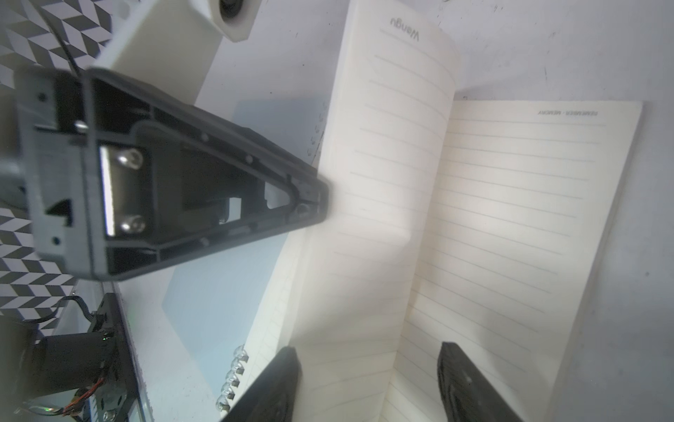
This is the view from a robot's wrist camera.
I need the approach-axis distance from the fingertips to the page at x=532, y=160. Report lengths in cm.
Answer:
approx. 5.4 centimeters
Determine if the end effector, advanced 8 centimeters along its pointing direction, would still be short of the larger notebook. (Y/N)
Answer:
N
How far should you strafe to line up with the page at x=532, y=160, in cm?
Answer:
right: 8.9 centimeters
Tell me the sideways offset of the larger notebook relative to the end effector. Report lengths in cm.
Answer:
right: 5.5 centimeters
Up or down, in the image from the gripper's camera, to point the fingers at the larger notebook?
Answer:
up
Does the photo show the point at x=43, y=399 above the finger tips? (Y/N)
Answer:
N
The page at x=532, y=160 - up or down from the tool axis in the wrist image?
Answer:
up
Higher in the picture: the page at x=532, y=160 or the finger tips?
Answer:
the page at x=532, y=160
